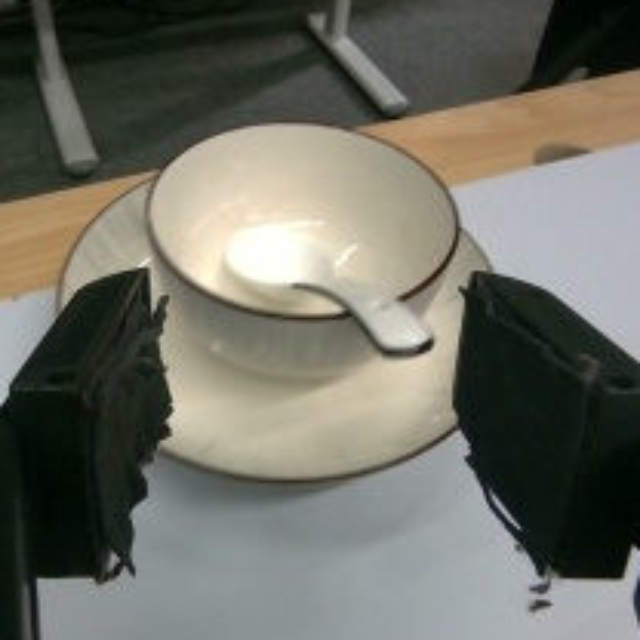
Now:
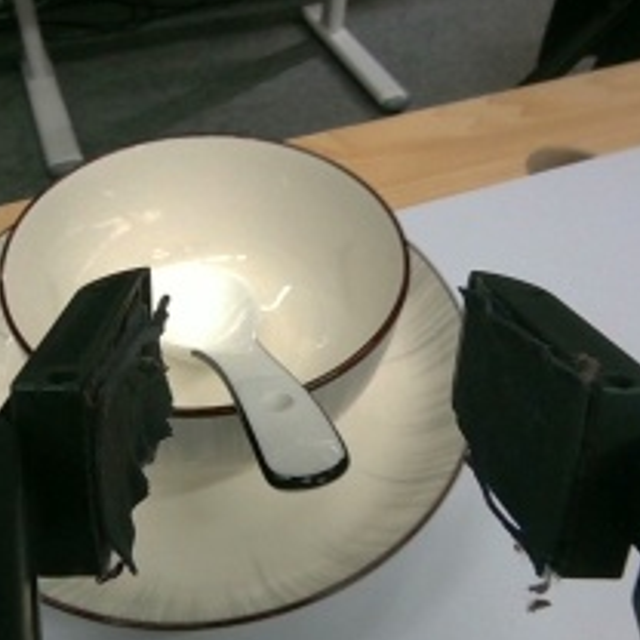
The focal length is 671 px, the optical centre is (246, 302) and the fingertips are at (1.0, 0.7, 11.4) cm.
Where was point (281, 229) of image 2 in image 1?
[347, 199]
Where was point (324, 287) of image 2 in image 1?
[384, 246]
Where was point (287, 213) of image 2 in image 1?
[353, 186]
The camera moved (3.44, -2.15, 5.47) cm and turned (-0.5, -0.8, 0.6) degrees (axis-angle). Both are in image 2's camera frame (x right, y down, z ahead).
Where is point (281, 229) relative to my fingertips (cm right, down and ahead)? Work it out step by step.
In image 1: (347, 199)
Lens distortion: small
Without the rotation = (347, 199) rotated by (0.5, 0.8, -0.6) degrees = (356, 192)
Shift in x = 356 - 281 = 75 px
Pixels from centre = 356 - 246 = 110 px
Depth = (focal length · move right - pixels from centre · move ahead) / shift = (671 · 3.44 - 110 · 5.47) / 75 = (2308.24 - 601.7) / 75 = 1706.54 / 75 = 22.8 cm
Right of the camera = (x - centre x) · depth / focal length = (281 - 246) · 22.8 / 671 = 1.2 cm
Down from the camera = (y - centre y) · depth / focal length = (229 - 302) · 22.8 / 671 = -2.5 cm
Offset = (right, down, depth) - fingertips = (1.2, -2.5, 22.8) - (1.0, 0.7, 11.4) = (0.2, -3.2, 11.4) cm
Between the fingers? no
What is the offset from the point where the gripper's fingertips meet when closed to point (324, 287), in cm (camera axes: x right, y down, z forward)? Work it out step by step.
In image 1: (384, 246)
Lens distortion: small
Without the rotation = (384, 246) rotated by (0.5, 0.8, -0.6) degrees = (393, 238)
Shift in x = 393 - 324 = 69 px
Pixels from centre = 393 - 246 = 147 px
Depth = (focal length · move right - pixels from centre · move ahead) / shift = (671 · 3.44 - 147 · 5.47) / 69 = (2308.24 - 804.09) / 69 = 1504.15 / 69 = 21.8 cm
Right of the camera = (x - centre x) · depth / focal length = (324 - 246) · 21.8 / 671 = 2.5 cm
Down from the camera = (y - centre y) · depth / focal length = (287 - 302) · 21.8 / 671 = -0.5 cm
Offset = (right, down, depth) - fingertips = (2.5, -0.5, 21.8) - (1.0, 0.7, 11.4) = (1.5, -1.2, 10.4) cm
Between the fingers? no
